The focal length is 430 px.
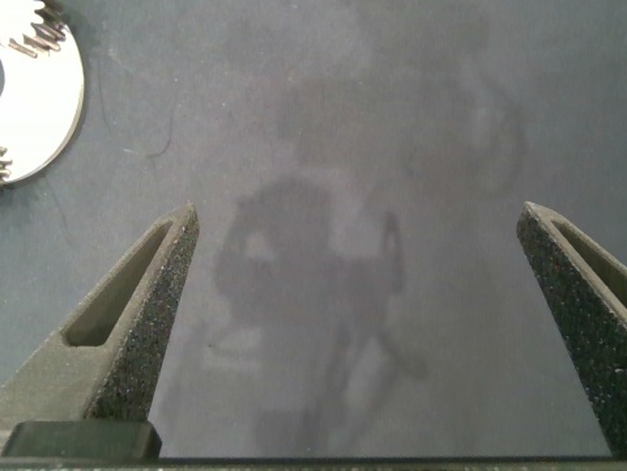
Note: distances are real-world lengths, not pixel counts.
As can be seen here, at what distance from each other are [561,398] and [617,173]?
0.564 ft

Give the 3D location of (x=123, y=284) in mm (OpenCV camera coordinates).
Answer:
(-41, 11, 92)

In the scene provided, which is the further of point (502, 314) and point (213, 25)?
point (502, 314)

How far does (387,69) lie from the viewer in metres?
0.282

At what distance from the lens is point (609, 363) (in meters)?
0.084

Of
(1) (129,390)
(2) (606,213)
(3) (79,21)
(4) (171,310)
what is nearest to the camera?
(1) (129,390)

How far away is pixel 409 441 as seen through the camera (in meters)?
0.316

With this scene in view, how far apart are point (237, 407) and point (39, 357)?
0.828ft

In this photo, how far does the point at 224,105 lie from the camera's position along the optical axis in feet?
0.917

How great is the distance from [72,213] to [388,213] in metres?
0.213

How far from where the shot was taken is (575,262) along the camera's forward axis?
9.5cm

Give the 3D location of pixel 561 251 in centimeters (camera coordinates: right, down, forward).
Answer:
(5.9, 0.4, 10.0)

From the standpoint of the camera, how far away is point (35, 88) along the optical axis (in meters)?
0.268

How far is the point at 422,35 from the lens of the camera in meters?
0.281

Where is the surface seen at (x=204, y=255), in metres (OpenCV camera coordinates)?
(-0.074, 0.014, 0.291)

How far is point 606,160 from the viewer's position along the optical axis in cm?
29.7

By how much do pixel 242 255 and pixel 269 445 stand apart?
5.60 inches

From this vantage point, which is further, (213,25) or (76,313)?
(213,25)

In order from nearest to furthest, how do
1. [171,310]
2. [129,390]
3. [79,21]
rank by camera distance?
[129,390] < [171,310] < [79,21]

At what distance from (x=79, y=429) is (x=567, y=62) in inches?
13.43

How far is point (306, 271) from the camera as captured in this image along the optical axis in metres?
0.296

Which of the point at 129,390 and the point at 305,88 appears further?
the point at 305,88

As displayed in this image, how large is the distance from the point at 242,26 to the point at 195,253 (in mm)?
152
